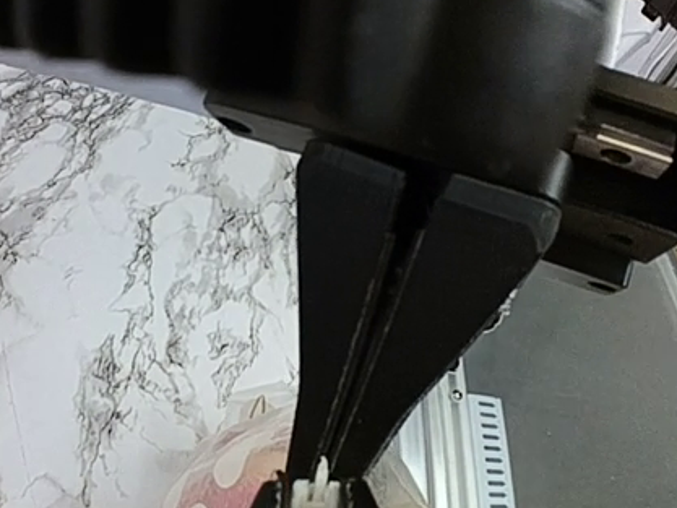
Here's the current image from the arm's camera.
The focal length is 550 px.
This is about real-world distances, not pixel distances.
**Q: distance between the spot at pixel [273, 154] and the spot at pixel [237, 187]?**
My estimate is 7.2 cm.

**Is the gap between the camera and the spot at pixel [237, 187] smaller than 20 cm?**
no

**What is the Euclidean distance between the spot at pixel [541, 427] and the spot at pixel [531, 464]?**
I'd say 4.4 cm.

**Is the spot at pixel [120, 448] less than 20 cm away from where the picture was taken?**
no

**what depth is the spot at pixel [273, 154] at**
Approximately 59.5 cm.

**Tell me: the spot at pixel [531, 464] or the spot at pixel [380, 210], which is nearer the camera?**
The spot at pixel [380, 210] is in front.

